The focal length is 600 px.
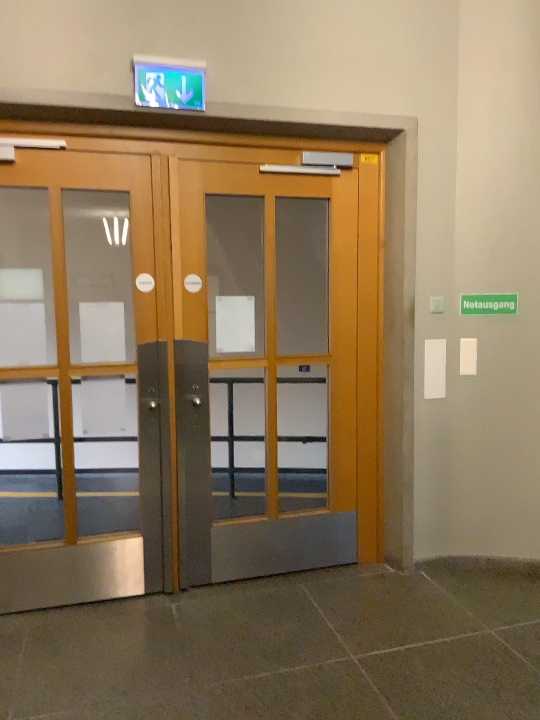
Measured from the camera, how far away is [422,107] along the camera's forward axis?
3.14 m

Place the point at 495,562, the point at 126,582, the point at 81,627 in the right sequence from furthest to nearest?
the point at 495,562, the point at 126,582, the point at 81,627

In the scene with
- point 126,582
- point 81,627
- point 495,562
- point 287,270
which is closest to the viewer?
point 81,627

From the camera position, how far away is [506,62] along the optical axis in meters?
3.14

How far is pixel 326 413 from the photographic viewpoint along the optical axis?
341 centimetres

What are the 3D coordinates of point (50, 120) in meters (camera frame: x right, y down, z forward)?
(-0.98, -1.04, 2.69)

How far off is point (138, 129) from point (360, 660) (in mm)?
2574

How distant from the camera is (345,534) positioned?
3.42m

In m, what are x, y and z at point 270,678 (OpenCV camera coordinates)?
(0.00, 1.31, 2.41)

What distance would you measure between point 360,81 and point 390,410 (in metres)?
1.72

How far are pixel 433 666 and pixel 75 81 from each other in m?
2.95

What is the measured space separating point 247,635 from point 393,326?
1.70m

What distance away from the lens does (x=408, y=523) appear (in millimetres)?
3311

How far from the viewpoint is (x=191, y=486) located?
315cm

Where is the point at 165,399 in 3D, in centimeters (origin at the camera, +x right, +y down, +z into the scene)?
(-53, 24, 308)

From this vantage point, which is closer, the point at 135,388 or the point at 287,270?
the point at 135,388

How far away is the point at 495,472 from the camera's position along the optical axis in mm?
3361

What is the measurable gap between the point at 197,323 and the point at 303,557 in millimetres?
1442

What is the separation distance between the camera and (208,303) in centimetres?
312

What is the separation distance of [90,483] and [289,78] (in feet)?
9.43

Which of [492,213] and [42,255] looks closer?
[42,255]

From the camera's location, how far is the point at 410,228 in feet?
10.4

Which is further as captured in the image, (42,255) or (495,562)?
(495,562)
